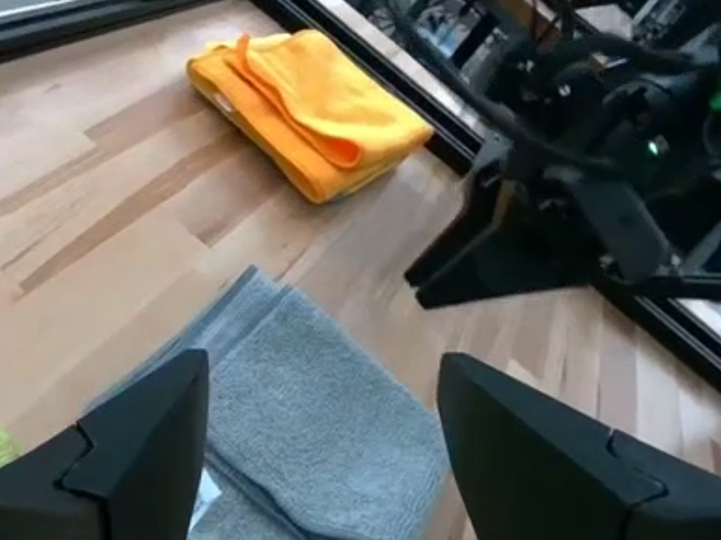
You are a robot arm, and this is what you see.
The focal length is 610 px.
Which of the surface at (489, 358) or the surface at (45, 326) is the shorter distance from the camera?
Answer:
surface at (45, 326)
the depth at the surface at (88, 224)? Answer in mm.
Answer:
330
Please estimate how far the surface at (200, 373) lies from the surface at (189, 421). Answer in mm.
Answer:
11
Which one's further back, the surface at (556, 419) or the surface at (302, 233)?
Answer:
surface at (302, 233)
Find out if the surface at (189, 421) is farther than 100 millimetres from the camera
Reply YES or NO.
Answer:
NO
